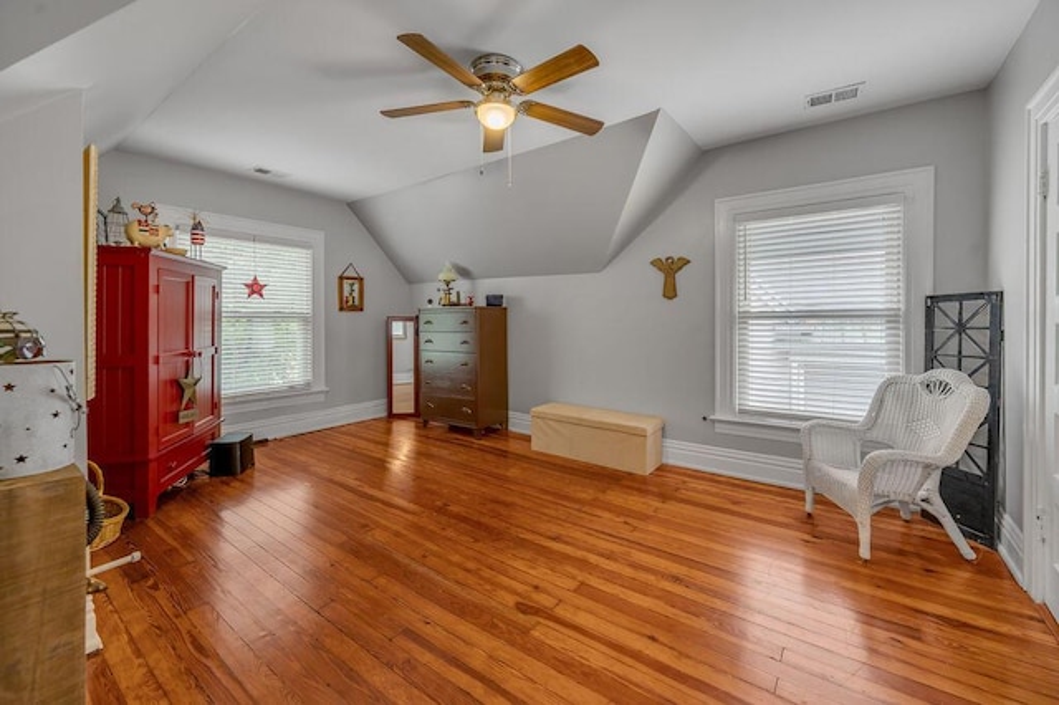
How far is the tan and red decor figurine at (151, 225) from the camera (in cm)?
285.3
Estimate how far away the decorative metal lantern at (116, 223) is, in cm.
320.3
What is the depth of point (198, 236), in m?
3.674
